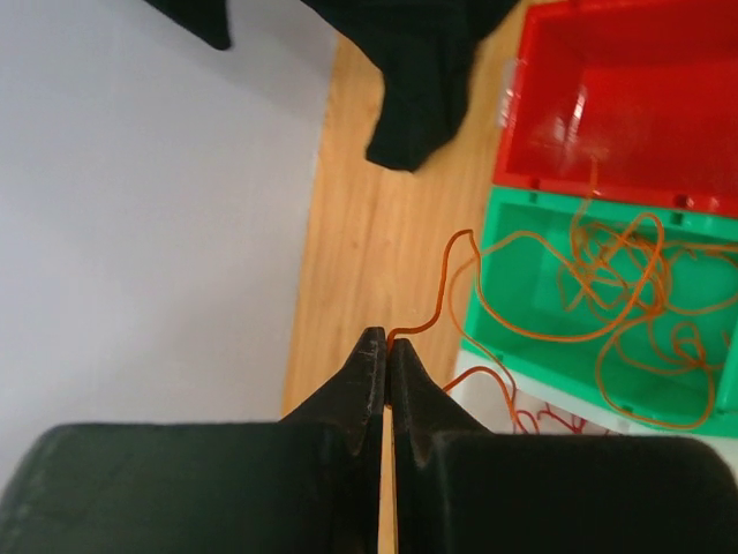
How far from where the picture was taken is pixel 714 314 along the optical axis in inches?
12.28

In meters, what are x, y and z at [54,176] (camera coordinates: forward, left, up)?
(0.453, 0.279, 0.090)

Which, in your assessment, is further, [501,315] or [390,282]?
[390,282]

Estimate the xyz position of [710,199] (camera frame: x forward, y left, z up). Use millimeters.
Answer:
(251, -180, 41)

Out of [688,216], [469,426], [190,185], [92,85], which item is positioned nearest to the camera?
[469,426]

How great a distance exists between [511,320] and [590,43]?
204 mm

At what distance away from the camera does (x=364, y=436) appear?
0.242 ft

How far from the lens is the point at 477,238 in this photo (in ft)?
1.493

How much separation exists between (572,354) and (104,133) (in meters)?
0.451

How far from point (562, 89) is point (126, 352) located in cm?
48.7

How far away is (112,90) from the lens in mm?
463

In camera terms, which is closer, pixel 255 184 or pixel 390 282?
pixel 390 282

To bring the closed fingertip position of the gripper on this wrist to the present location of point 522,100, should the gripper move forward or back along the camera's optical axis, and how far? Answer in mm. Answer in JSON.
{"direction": "forward", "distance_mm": 186}

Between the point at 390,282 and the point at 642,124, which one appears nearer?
the point at 642,124

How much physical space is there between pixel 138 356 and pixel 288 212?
23.4 centimetres

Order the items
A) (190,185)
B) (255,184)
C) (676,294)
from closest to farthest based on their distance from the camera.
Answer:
(676,294) < (190,185) < (255,184)

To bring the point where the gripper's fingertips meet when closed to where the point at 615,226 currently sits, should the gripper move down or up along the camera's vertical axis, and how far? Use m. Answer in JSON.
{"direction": "up", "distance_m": 0.056}

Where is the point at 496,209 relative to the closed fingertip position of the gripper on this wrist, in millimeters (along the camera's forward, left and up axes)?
(198, -84, 67)

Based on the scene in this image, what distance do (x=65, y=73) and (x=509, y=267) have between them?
409 mm

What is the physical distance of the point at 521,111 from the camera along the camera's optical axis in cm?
33.7

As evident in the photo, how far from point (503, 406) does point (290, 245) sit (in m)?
0.345

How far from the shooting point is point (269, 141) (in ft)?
1.893

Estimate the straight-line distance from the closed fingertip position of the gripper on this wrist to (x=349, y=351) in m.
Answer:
0.446

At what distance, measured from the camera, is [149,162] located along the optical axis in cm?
50.0

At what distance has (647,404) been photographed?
28.2 cm

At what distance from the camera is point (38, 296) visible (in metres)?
0.469

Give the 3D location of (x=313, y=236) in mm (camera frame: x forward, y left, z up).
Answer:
(640, 70, 52)
